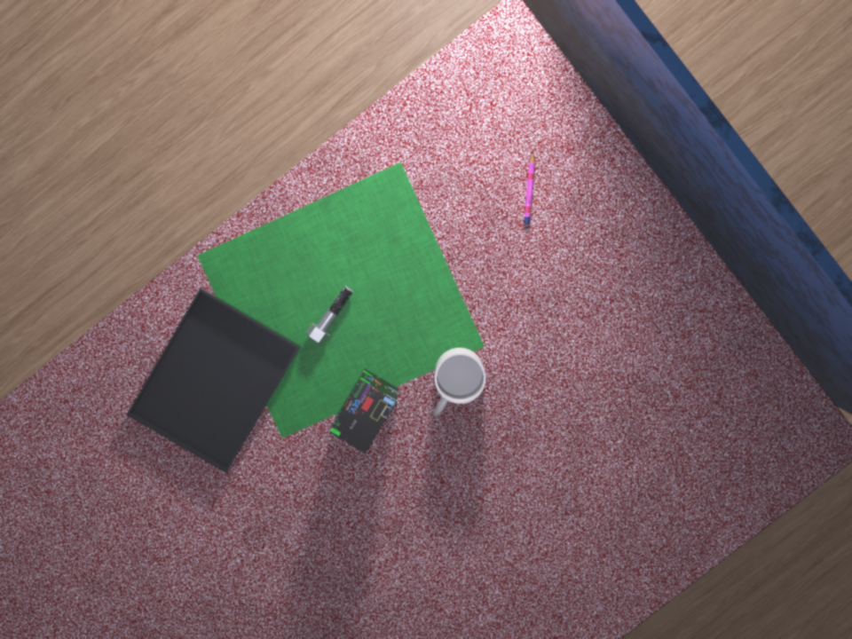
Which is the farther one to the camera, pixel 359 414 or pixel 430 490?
pixel 430 490

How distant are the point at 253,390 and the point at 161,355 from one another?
15.8 centimetres

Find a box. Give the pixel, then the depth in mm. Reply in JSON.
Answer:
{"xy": [365, 411], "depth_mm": 2600}

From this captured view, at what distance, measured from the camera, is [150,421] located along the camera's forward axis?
2.77 meters

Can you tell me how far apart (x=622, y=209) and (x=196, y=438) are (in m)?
0.78

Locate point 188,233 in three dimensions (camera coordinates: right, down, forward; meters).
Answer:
(-0.471, -0.170, 3.400)

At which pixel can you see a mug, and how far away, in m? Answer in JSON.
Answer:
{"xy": [458, 377], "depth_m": 2.762}

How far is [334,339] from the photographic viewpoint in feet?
9.06

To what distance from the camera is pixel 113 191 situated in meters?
3.39

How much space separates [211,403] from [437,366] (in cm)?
38.1

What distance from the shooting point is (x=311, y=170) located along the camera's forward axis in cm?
274.2

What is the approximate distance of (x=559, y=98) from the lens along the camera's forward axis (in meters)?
2.73

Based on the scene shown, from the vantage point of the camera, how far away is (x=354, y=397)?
2.60 meters

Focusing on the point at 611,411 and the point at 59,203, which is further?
the point at 59,203

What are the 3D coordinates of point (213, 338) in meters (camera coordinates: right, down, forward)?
(-0.343, 0.031, 2.761)

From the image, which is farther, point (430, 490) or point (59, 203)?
point (59, 203)

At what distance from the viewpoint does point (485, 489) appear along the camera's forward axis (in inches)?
109.45

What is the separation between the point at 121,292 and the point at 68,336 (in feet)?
0.45

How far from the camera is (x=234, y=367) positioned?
9.068 ft
